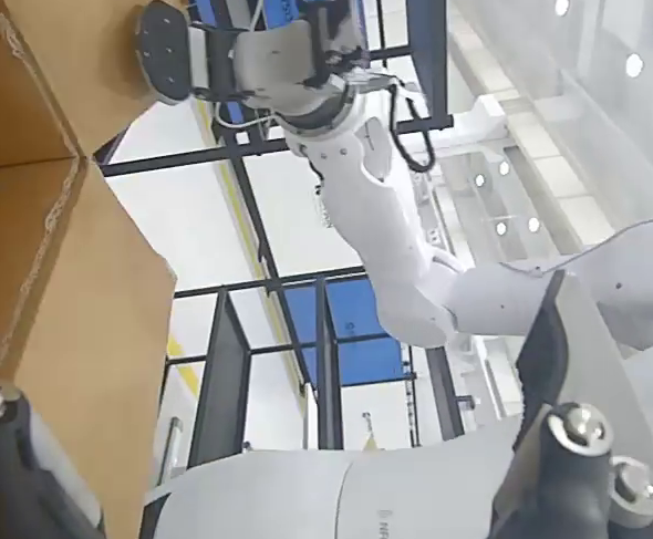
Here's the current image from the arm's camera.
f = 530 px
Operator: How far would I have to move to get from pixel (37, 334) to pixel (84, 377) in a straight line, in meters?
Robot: That's roughly 0.040 m.
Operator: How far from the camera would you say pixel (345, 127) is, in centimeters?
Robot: About 43.2 cm.
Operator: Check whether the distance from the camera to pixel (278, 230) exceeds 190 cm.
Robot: yes
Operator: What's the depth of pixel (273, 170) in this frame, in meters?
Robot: Looks like 3.613 m.
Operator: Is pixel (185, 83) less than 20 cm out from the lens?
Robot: no
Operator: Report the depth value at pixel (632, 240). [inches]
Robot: Looks like 20.0 in.
